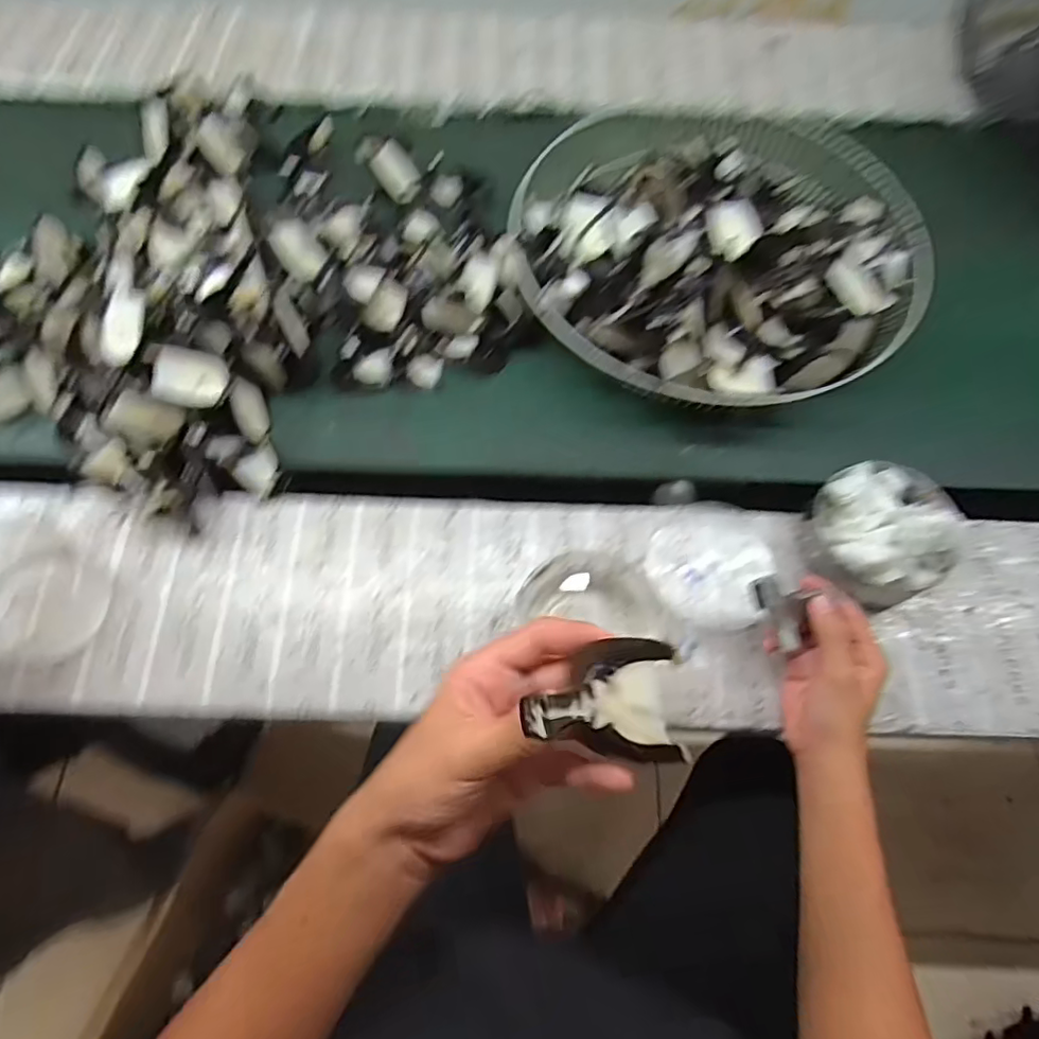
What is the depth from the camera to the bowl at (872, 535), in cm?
54.4
